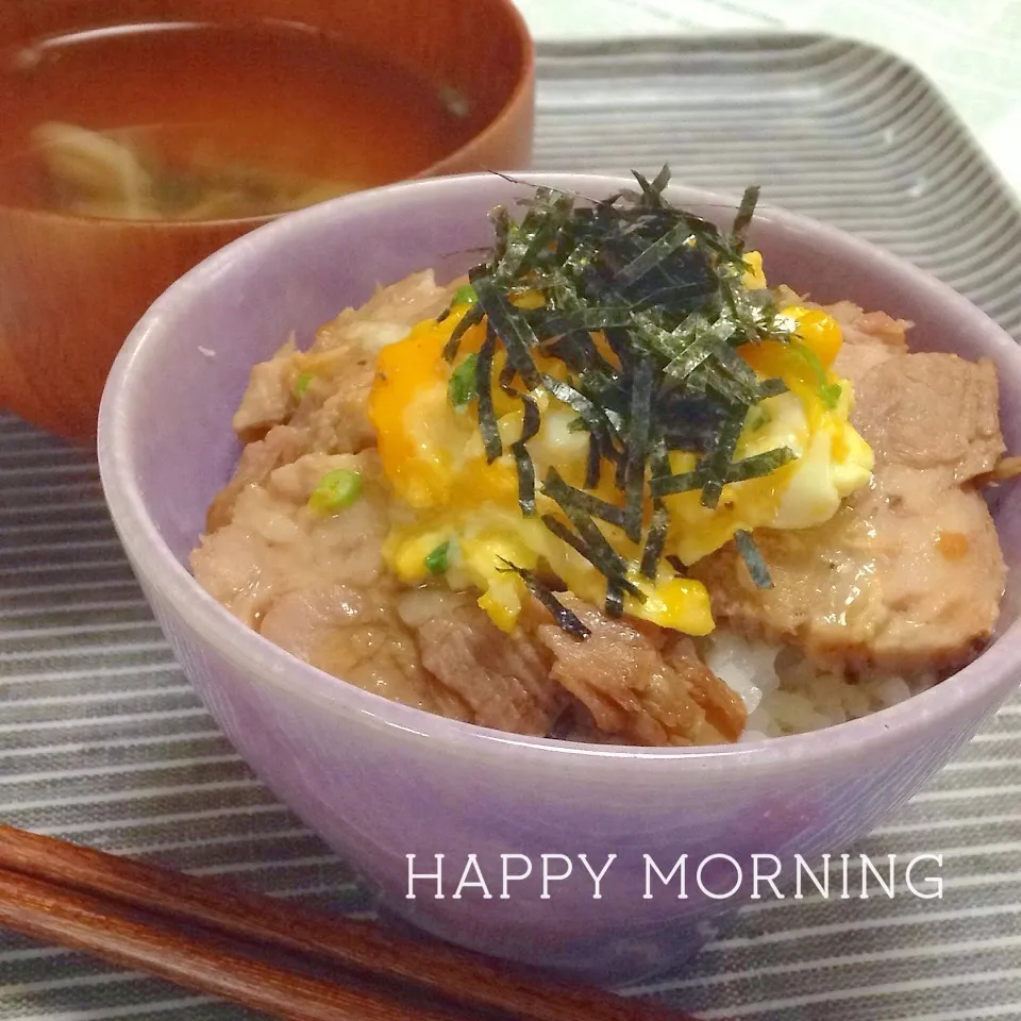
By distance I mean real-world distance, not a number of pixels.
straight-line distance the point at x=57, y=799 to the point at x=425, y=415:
4 in
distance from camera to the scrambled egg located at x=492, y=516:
9 in
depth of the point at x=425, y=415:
9 in
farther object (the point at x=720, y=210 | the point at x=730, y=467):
the point at x=720, y=210
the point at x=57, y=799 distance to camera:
11 in
